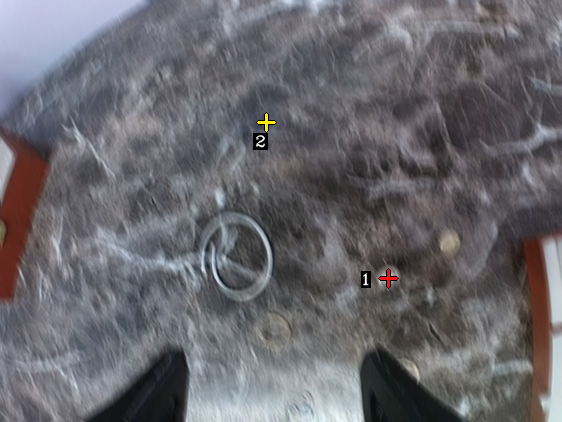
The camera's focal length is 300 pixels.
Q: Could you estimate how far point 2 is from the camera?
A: 23.5 centimeters
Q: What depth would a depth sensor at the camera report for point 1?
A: 18.4 centimeters
